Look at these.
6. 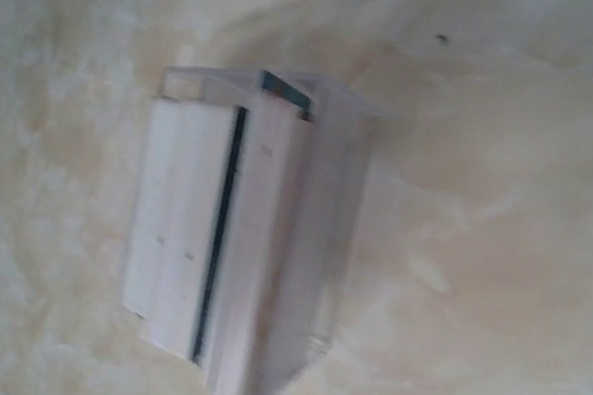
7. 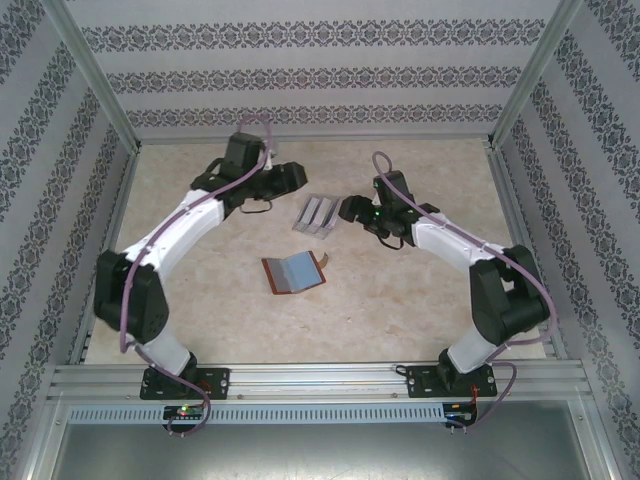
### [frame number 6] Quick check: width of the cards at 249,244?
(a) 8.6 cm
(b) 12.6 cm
a

